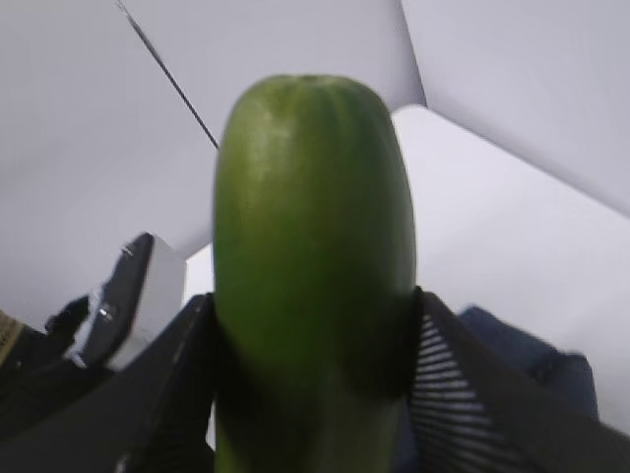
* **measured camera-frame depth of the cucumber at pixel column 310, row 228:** 8.9 centimetres.
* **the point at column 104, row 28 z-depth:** 54.4 centimetres.
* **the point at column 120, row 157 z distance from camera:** 62.8 centimetres.
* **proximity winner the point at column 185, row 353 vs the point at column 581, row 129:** The point at column 185, row 353.
